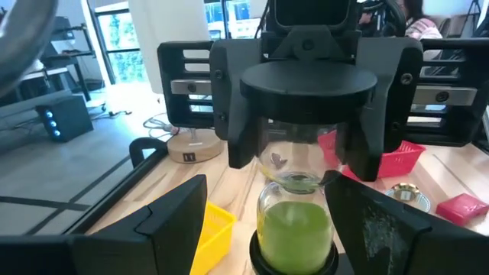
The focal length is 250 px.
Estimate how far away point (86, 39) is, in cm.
381.1
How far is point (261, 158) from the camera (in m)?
0.098
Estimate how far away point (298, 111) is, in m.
0.080
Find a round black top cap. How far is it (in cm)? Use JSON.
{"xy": [299, 92], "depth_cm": 7.8}
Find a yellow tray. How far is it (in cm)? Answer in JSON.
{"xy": [219, 220], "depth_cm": 34.0}
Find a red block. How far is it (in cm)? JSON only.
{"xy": [462, 207], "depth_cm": 36.0}
